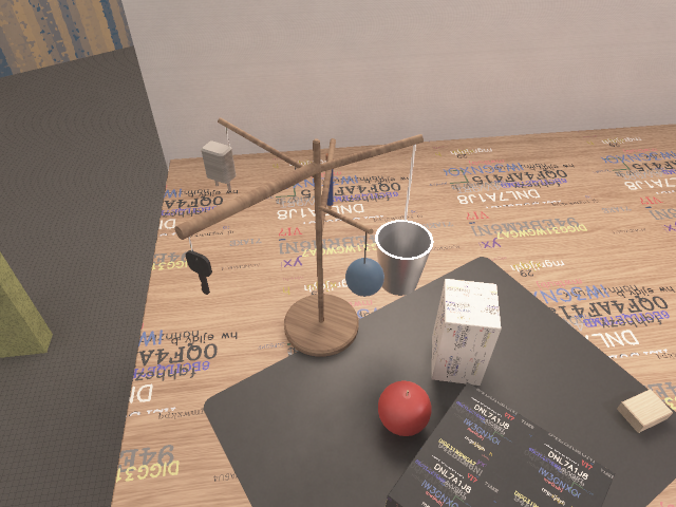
- foreground pick, the box located at (465, 331) vs the ball located at (364, 277): The ball
- the surface at (398, 388) or the surface at (557, 112) in front: The surface at (398, 388)
- closer one (the charger located at (219, 163), the surface at (520, 506)): The surface at (520, 506)
- far object the surface at (424, 463) vs the cup located at (402, 245): The cup located at (402, 245)
